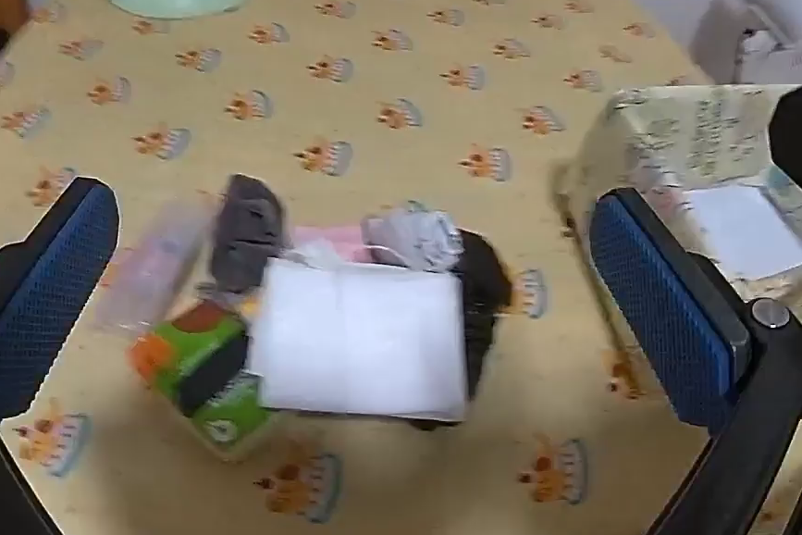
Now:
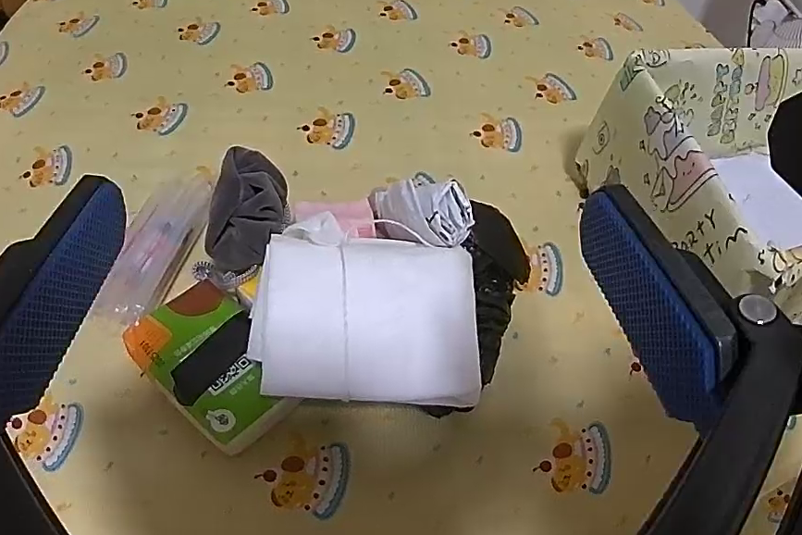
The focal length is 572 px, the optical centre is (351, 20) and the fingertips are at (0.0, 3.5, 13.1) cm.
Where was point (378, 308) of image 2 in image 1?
[371, 327]
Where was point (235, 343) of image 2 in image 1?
[235, 358]
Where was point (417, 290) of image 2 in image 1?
[408, 310]
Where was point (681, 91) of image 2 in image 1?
[662, 126]
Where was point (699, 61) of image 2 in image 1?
[681, 98]
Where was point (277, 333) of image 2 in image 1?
[275, 349]
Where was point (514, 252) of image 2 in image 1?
[498, 278]
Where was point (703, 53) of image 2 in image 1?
[684, 90]
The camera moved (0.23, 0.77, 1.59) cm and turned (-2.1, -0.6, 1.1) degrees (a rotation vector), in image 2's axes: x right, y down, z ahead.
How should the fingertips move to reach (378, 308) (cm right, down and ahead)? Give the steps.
Match in image 1: (371, 327)
Lens distortion: too large to triangulate
Depth ≈ 20.1 cm
Right of the camera ≈ 1.1 cm
Down from the camera ≈ 11.1 cm
Offset = (right, down, depth) - fingertips = (1.1, 11.1, 20.1) - (0.0, 3.5, 13.1) = (1.1, 7.6, 7.0) cm
Would the fingertips close on that exact spot? no
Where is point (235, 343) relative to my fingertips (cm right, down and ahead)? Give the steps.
Match in image 1: (235, 358)
Lens distortion: too large to triangulate
Depth ≈ 21.3 cm
Right of the camera ≈ -4.9 cm
Down from the camera ≈ 13.8 cm
Offset = (right, down, depth) - fingertips = (-4.9, 13.8, 21.3) - (0.0, 3.5, 13.1) = (-4.9, 10.3, 8.2) cm
Would the fingertips close on that exact spot? no
